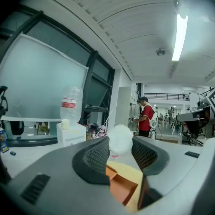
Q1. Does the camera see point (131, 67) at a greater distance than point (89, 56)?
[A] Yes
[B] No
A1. A

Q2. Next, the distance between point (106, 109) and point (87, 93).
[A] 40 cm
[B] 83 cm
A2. B

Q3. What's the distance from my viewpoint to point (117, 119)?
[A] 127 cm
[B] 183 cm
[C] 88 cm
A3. B

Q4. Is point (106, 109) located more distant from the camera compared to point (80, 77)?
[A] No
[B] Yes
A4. B

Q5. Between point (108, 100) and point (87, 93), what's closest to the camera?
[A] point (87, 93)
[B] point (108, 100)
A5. A

